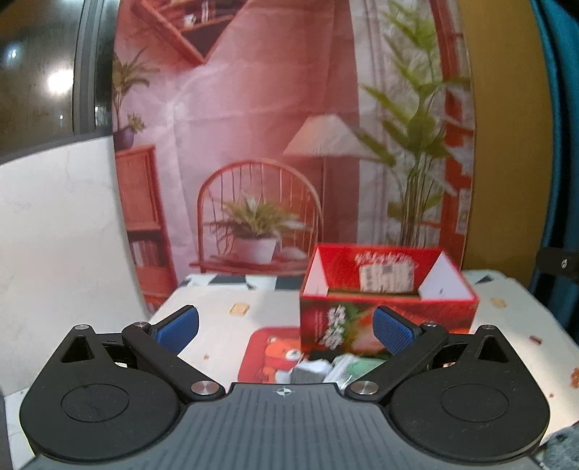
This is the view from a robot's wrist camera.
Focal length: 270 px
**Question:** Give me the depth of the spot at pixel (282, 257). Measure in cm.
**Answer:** Around 86.9 cm

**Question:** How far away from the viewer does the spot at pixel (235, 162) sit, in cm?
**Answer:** Around 77.2 cm

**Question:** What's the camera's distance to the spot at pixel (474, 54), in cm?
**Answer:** Around 52.1 cm

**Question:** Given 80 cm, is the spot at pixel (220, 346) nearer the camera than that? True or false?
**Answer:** True

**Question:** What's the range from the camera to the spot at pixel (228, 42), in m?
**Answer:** Around 0.634 m

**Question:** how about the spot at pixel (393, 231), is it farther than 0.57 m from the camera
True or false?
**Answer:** True

